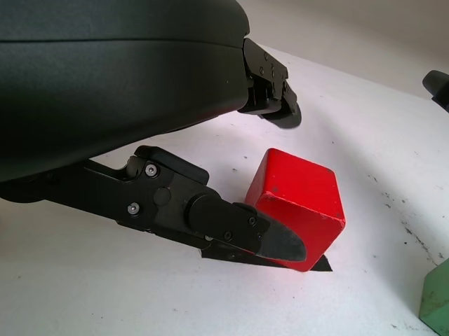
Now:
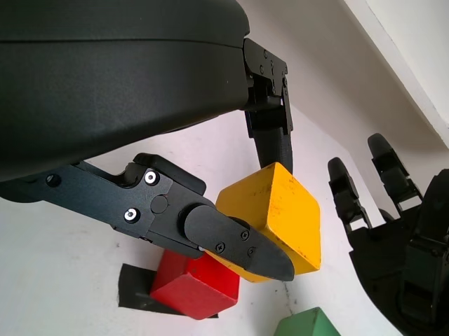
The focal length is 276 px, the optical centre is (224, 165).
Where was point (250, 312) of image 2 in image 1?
[375, 266]
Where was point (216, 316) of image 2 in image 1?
[329, 269]
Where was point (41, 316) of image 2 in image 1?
[118, 264]
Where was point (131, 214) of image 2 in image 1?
on the gripper
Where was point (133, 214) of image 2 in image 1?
on the gripper
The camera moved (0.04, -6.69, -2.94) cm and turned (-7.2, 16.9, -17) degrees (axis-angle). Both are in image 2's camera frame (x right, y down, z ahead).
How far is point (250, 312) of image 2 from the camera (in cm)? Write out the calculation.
Match in image 1: (375, 266)
Lens distortion: small
Corrected for the turn = (375, 266) rotated by (7.2, -16.9, 17) degrees = (253, 245)
Parallax in y = 245 − 312 = -67 px
Pixels from centre = 245 − 165 = 80 px
Depth = (focal length × move down − pixels from centre × move ahead) / parallax = (276 × (-6.69) − 80 × (-2.94)) / (-67) = (-1846.44 − (-235.2)) / (-67) = -1611.24 / (-67) = 24.0 cm
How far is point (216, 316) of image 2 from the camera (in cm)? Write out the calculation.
Match in image 1: (329, 269)
Lens distortion: small
Corrected for the turn = (329, 269) rotated by (7.2, -16.9, 17) degrees = (215, 239)
Parallax in y = 239 − 316 = -77 px
Pixels from centre = 239 − 165 = 74 px
Depth = (focal length × move down − pixels from centre × move ahead) / parallax = (276 × (-6.69) − 74 × (-2.94)) / (-77) = (-1846.44 − (-217.56)) / (-77) = -1628.88 / (-77) = 21.2 cm
